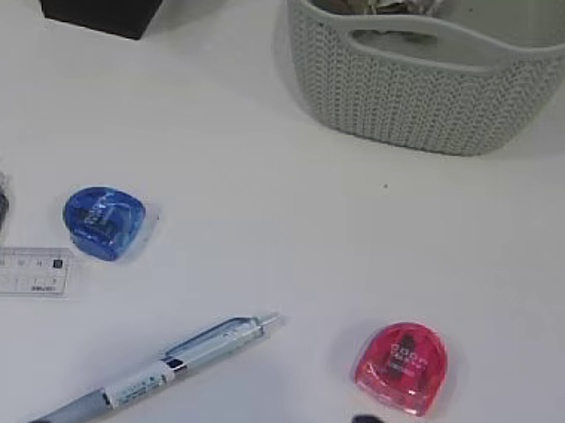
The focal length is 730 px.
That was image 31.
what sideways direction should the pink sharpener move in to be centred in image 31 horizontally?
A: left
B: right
A
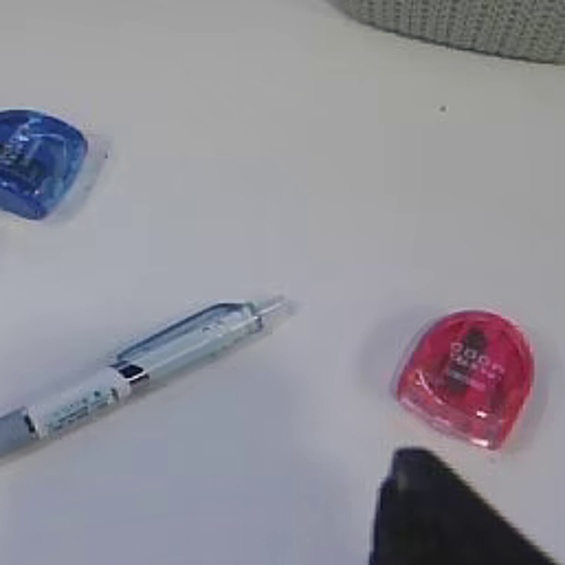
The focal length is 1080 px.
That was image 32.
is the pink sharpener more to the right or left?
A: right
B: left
A
